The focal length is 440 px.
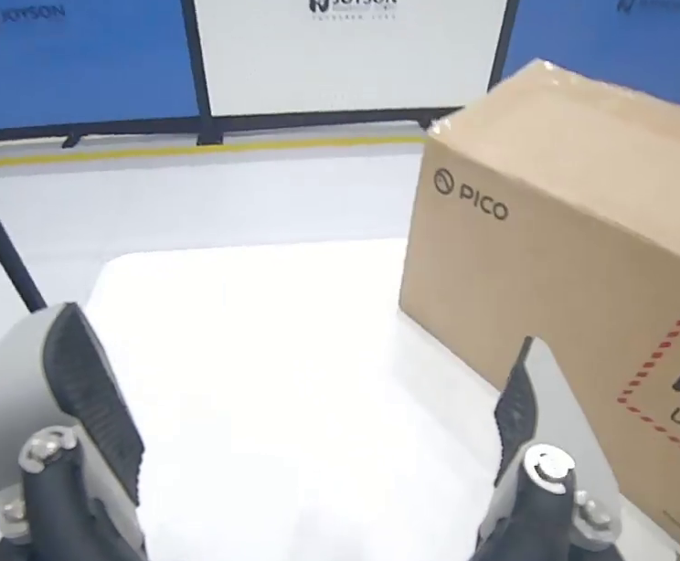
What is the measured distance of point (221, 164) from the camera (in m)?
2.046

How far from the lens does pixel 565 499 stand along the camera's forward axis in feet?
0.246

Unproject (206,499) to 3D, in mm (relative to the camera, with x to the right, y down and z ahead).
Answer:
(-87, 144, 268)

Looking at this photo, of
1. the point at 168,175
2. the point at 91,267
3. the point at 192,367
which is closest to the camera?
the point at 192,367

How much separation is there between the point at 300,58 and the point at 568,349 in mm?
2173

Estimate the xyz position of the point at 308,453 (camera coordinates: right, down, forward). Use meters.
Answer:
(-0.021, 0.123, 0.300)

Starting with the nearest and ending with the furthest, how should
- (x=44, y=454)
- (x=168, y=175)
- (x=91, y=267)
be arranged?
(x=44, y=454) → (x=91, y=267) → (x=168, y=175)

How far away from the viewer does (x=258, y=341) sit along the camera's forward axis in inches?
14.91

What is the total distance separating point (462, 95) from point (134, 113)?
1.658 m

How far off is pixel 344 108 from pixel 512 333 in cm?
218.6

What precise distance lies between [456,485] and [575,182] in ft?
0.665

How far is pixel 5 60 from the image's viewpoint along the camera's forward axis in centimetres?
188.2

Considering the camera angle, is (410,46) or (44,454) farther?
(410,46)

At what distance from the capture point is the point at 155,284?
43.1 cm

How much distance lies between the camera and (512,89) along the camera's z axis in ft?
1.067

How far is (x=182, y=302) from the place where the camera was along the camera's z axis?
0.412 metres

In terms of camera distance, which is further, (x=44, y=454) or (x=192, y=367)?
(x=192, y=367)

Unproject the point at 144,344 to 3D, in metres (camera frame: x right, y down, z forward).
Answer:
(-0.172, 0.056, 0.369)

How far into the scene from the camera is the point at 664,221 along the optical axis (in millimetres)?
235

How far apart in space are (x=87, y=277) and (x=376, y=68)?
1.650 meters

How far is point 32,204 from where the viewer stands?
172.1 centimetres

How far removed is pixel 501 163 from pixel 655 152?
94 mm

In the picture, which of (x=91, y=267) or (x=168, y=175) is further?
(x=168, y=175)
